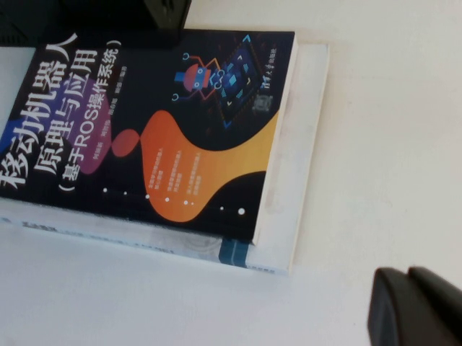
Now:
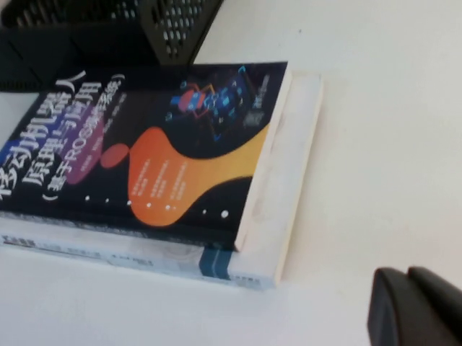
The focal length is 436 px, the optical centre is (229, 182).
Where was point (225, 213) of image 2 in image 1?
[242, 210]
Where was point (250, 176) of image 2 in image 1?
[263, 172]
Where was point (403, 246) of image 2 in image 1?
[404, 230]
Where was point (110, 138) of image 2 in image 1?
[117, 121]
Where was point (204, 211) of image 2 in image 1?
[222, 208]
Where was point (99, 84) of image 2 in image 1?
[95, 52]
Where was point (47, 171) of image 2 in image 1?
[58, 159]
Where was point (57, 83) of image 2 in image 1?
[47, 47]
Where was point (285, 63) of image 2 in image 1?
[292, 33]
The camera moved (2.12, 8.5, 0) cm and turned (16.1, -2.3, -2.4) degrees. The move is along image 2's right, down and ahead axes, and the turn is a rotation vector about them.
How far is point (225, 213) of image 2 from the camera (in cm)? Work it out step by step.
Match in image 1: (242, 210)
Lens distortion: small
Without the rotation = (242, 210) rotated by (-16.1, 2.3, 2.4) degrees = (257, 340)
Shift in y = 340 − 213 = 127 px
Pixels from centre = 340 − 182 = 158 px
Depth = (focal length × move down − pixels from centre × move ahead) ÷ shift = (436 × 8.5 − 158 × 0) ÷ 127 = (3706 − 0) ÷ 127 = 3706 ÷ 127 = 29.2 cm
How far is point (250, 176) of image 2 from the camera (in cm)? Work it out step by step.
Match in image 1: (263, 172)
Lens distortion: small
Without the rotation = (263, 172) rotated by (-16.1, 2.3, 2.4) degrees = (280, 299)
Shift in y = 299 − 176 = 123 px
Pixels from centre = 299 − 182 = 117 px
Depth = (focal length × move down − pixels from centre × move ahead) ÷ shift = (436 × 8.5 − 117 × 0) ÷ 123 = (3706 − 0) ÷ 123 = 3706 ÷ 123 = 30.1 cm
